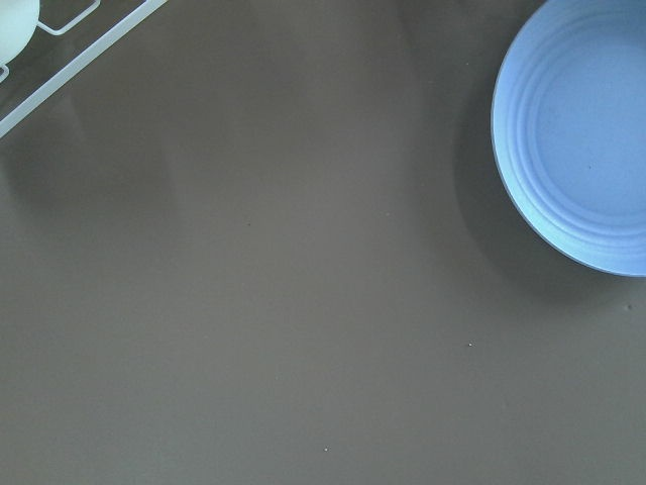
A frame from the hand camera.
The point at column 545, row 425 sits 368 mm from the camera.
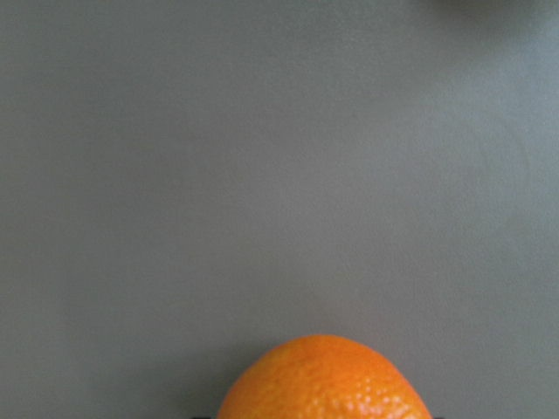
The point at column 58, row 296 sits 161 mm from the camera.
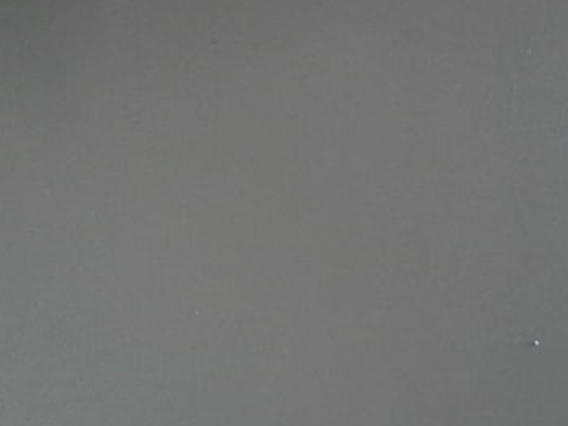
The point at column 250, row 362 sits 343 mm from the camera.
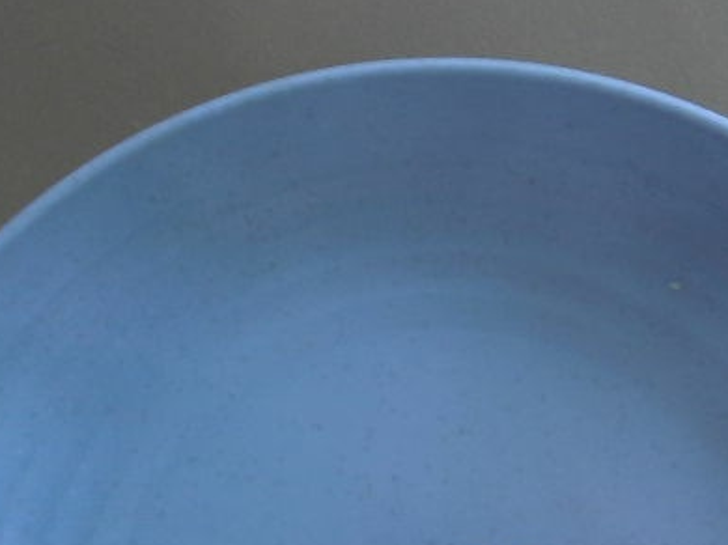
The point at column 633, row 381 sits 168 mm from the camera.
